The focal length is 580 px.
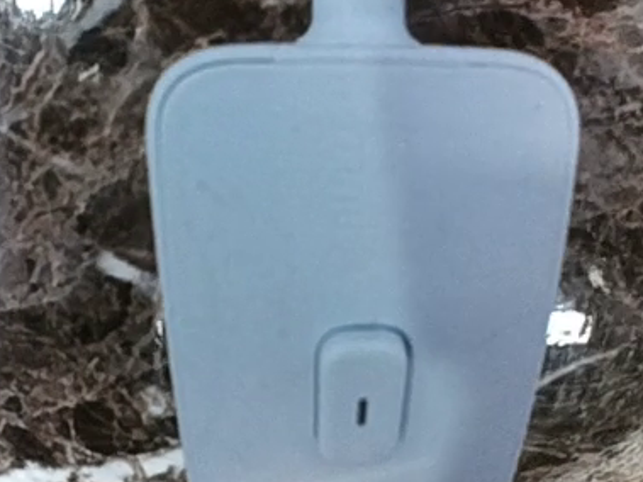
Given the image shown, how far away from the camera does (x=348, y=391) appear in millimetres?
62

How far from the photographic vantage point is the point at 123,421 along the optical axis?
0.10 meters

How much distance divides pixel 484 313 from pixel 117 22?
6.1cm

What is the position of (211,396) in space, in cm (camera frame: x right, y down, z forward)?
(-1.2, 1.8, 6.4)

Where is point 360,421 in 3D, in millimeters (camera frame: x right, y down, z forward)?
(5, 20, 63)

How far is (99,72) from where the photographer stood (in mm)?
76

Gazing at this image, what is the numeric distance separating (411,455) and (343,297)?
2.4cm

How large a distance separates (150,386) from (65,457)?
2.8 cm

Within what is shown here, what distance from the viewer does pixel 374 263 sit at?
5.9cm

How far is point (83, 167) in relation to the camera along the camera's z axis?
81 mm

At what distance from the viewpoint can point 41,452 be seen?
102 mm

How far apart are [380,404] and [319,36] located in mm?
41

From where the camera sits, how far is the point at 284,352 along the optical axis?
0.06 metres

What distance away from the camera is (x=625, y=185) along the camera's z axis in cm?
8.6

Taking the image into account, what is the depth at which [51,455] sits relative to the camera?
10.2 cm

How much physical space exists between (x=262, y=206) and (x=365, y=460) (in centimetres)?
3.3

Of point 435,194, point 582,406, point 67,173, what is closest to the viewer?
point 435,194

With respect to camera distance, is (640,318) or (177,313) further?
(640,318)

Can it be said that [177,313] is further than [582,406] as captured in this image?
No

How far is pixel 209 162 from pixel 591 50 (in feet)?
0.20

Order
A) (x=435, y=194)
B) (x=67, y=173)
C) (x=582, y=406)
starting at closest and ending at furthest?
(x=435, y=194)
(x=67, y=173)
(x=582, y=406)

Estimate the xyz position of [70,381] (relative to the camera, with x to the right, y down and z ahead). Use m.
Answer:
(-0.045, 0.025, 0.095)

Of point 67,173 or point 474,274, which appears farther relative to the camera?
point 67,173
